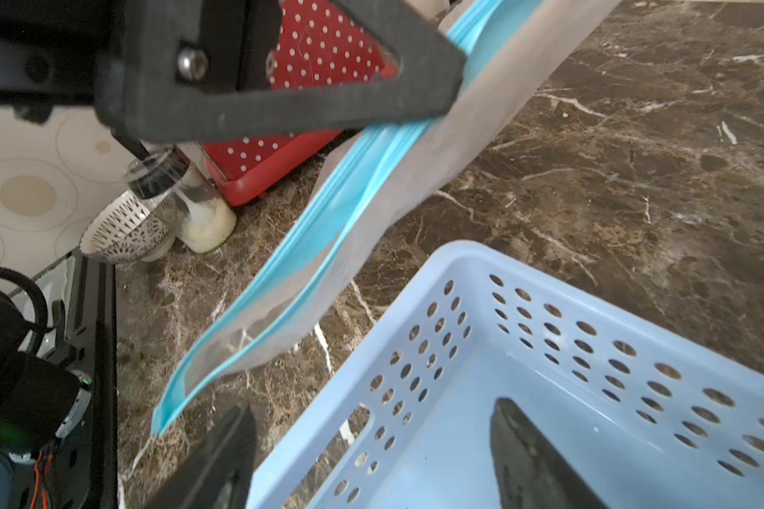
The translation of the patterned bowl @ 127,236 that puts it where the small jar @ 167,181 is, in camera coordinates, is 5.9 cm right, 5.3 cm up and 2.8 cm back.
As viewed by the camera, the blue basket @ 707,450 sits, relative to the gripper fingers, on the right.
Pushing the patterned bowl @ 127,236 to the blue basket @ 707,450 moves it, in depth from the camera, closer
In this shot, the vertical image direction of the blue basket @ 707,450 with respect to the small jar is down.
